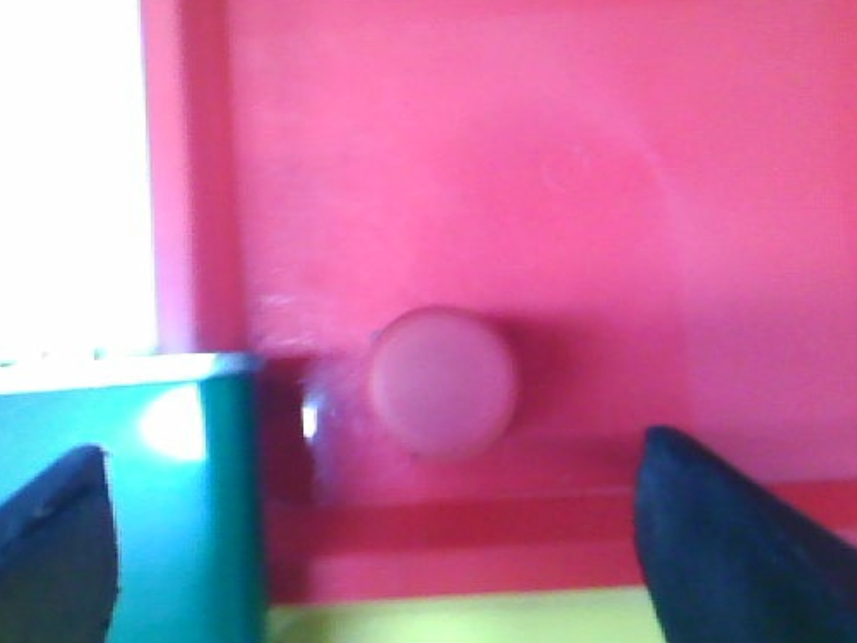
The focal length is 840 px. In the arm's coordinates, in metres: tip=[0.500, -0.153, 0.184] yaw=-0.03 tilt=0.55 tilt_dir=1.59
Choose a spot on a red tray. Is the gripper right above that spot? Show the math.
Red tray: at (600, 115)
Spot straight below the gripper: (401, 464)
Offset right in the image ≈ 0.072 m
Offset up in the image ≈ 0.116 m
Image right, in the arm's axes = (cos(yaw), sin(yaw)) = (cos(-0.03), sin(-0.03)) = (1.000, -0.030)
Image up, in the arm's axes = (-sin(yaw), cos(yaw)) = (0.030, 1.000)
Move = offset right * image right + offset up * image up = 0.072 * (1.000, -0.030) + 0.116 * (0.030, 1.000) = (0.075, 0.114) m
New position = tip + move = (0.500, -0.153) + (0.075, 0.114) = (0.575, -0.039) m
Distance to move = sqrt(0.075^2 + 0.114^2) = 0.136 m
Lined up (within 0.02 m)? 0.136 >= 0.02, so no
